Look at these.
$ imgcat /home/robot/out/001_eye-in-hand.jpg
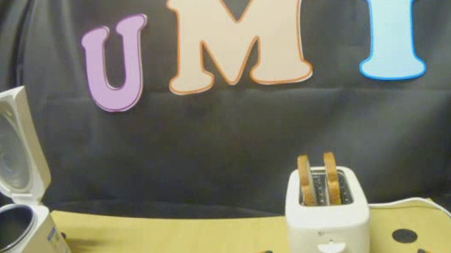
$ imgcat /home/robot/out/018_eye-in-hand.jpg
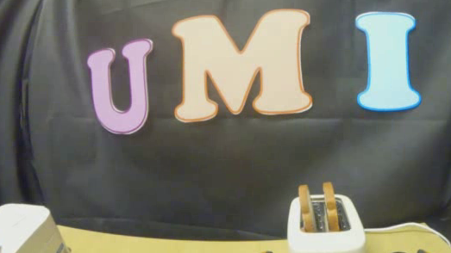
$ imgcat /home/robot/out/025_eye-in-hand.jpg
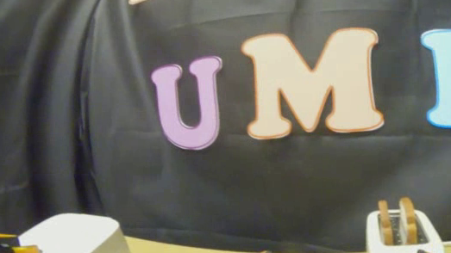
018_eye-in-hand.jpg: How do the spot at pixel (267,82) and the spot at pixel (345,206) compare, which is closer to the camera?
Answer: the spot at pixel (345,206)
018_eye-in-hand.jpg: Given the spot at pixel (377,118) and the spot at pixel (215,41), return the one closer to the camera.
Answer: the spot at pixel (377,118)
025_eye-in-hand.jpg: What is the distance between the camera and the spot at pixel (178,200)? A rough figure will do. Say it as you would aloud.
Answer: ninety-four centimetres
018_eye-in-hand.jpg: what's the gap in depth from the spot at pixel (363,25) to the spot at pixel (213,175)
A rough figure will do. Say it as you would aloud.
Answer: fifteen centimetres
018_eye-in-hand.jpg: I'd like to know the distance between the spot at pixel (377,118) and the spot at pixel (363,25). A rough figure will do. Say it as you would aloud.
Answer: thirty centimetres
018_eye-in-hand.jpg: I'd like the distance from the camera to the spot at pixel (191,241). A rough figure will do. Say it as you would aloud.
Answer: seventy-three centimetres
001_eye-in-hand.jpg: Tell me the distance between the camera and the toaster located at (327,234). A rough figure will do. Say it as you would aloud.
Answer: thirty-five centimetres
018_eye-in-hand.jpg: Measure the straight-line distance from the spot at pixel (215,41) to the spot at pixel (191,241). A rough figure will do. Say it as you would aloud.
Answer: sixty-three centimetres
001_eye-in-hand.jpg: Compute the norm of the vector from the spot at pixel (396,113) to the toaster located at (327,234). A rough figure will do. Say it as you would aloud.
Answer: forty-five centimetres
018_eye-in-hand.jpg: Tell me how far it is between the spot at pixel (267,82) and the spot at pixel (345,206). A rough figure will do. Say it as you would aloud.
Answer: forty-two centimetres
